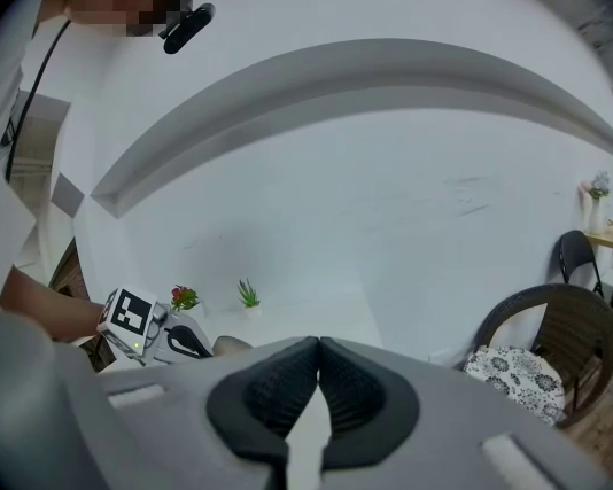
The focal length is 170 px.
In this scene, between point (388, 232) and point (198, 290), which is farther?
point (198, 290)

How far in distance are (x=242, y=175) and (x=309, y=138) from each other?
0.836 feet

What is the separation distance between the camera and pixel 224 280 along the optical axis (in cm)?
63.2

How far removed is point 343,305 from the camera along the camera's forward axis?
0.49m

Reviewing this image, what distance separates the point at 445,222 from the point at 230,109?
851 mm

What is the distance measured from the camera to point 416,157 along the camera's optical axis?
462 millimetres

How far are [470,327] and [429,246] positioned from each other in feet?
1.41

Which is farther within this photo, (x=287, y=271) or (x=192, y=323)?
(x=287, y=271)

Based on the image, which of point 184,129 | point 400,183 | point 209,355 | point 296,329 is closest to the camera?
point 209,355

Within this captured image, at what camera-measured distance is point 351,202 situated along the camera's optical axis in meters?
0.52

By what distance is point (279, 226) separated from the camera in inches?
22.30

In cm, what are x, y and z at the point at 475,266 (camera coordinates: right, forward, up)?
(61.7, 46.7, -7.5)

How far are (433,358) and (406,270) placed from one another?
0.44 meters

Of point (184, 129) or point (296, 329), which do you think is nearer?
point (296, 329)

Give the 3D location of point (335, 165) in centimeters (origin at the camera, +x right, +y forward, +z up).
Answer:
(8.9, 51.1, 24.9)

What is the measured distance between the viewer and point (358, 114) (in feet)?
1.55

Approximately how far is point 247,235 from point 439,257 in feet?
2.18

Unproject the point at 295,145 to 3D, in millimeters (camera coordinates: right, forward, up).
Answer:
(-38, 522, 325)

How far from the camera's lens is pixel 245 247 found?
59.8 centimetres

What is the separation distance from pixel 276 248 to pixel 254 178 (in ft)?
0.82

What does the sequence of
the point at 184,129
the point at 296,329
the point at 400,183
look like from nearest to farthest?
the point at 296,329, the point at 400,183, the point at 184,129

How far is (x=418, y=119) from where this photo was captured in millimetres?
440

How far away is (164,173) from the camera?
0.62 metres
